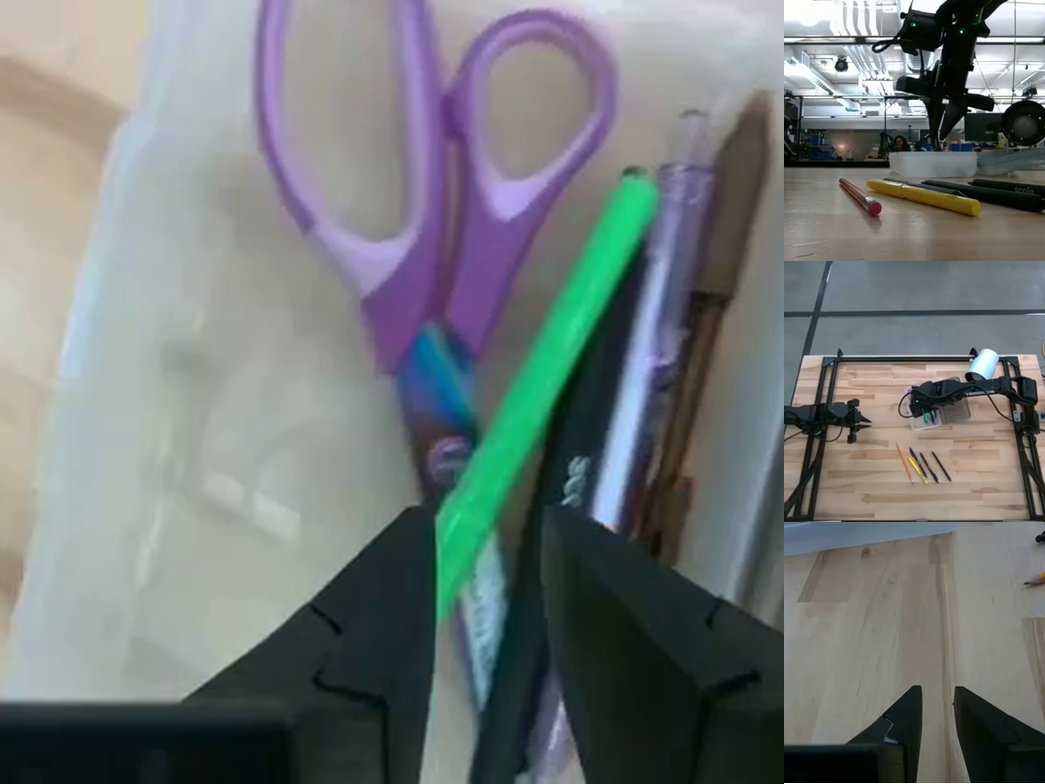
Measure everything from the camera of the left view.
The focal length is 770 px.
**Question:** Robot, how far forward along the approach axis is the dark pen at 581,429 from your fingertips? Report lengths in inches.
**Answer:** ~2.2 inches

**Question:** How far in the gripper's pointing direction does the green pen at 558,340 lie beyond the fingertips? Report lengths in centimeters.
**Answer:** ~6.0 centimeters

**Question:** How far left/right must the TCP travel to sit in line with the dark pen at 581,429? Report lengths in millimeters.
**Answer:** 22 millimeters right

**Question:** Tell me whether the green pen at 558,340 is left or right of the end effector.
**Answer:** right

